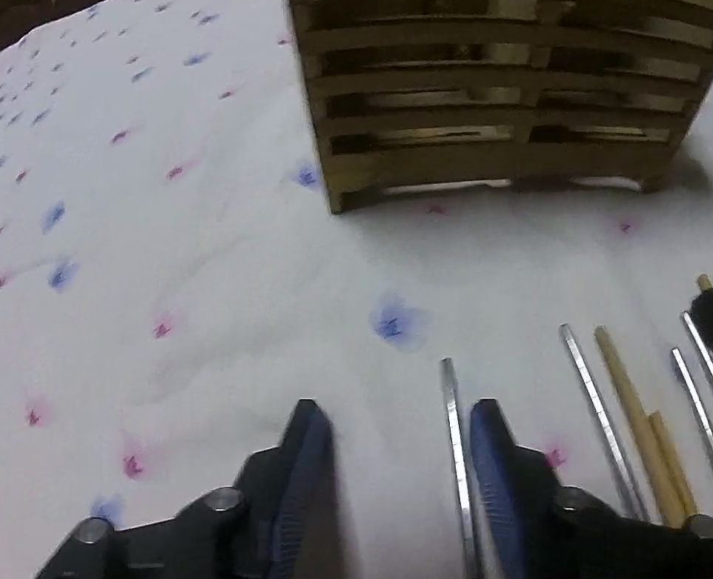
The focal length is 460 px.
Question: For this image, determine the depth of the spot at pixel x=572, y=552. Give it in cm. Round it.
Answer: approx. 6 cm

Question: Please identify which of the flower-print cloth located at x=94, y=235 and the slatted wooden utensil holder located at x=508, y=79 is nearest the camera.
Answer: the slatted wooden utensil holder

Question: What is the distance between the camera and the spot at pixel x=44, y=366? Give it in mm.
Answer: approx. 141 mm

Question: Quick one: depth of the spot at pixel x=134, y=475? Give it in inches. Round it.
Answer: approx. 5 in

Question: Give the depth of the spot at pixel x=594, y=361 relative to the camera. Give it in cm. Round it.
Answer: approx. 13 cm

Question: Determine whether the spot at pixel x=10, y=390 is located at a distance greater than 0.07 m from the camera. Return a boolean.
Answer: true

